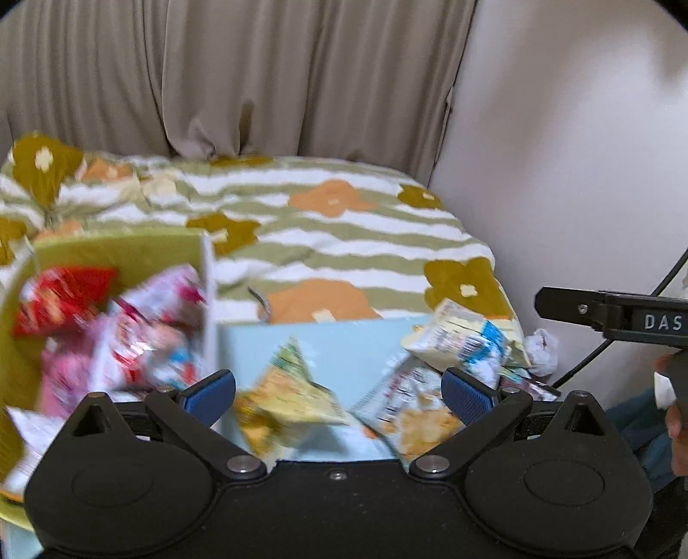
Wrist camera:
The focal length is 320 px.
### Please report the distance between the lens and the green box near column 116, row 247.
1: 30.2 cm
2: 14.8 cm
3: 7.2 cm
1

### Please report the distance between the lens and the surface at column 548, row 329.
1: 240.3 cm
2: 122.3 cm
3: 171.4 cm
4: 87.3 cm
4

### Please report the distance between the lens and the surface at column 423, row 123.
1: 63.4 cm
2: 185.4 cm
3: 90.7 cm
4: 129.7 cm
4

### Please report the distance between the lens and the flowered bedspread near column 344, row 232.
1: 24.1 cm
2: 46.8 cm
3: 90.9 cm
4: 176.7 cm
3

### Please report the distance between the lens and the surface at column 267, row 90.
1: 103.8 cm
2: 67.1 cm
1

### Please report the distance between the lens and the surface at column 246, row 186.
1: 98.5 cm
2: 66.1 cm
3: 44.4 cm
1

